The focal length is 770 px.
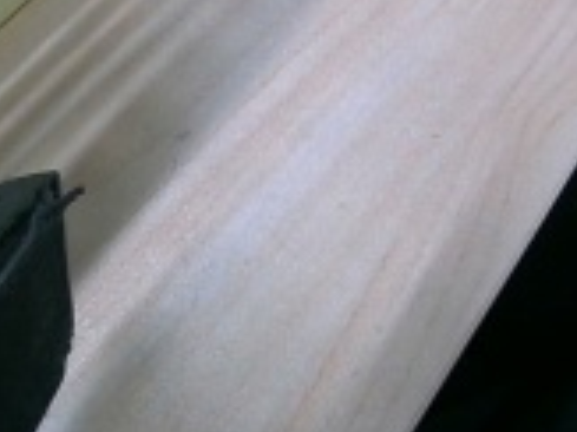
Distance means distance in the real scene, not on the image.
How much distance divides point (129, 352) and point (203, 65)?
2.12 inches

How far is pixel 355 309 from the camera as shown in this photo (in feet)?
0.41

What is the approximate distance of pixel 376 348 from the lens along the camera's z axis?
0.12m

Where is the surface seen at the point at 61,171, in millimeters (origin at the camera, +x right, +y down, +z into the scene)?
(-39, -8, 131)

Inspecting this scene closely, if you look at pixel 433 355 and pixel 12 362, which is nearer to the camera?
pixel 12 362

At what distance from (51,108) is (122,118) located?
0.043 feet

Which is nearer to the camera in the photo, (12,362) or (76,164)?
(12,362)

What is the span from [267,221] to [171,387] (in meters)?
0.03

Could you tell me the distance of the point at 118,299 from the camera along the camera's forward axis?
123 millimetres

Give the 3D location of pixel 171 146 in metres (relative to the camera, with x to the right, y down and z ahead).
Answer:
(-0.020, -0.012, 0.134)

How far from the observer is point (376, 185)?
13.2 centimetres

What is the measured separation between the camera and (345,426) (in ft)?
0.38

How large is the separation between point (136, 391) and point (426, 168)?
60mm

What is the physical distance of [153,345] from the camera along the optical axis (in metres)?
0.12

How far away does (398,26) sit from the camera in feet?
0.48

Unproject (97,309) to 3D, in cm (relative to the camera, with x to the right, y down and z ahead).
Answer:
(-3.0, 1.5, 12.2)

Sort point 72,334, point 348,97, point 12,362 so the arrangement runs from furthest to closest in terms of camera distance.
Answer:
point 348,97
point 72,334
point 12,362

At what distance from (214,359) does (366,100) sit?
0.05 meters

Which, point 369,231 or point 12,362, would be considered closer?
point 12,362

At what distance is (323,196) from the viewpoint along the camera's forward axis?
13.1 cm

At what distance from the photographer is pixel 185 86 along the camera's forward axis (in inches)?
5.47

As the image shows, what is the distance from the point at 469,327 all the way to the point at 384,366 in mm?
15

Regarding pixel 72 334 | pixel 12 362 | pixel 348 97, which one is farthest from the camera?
pixel 348 97
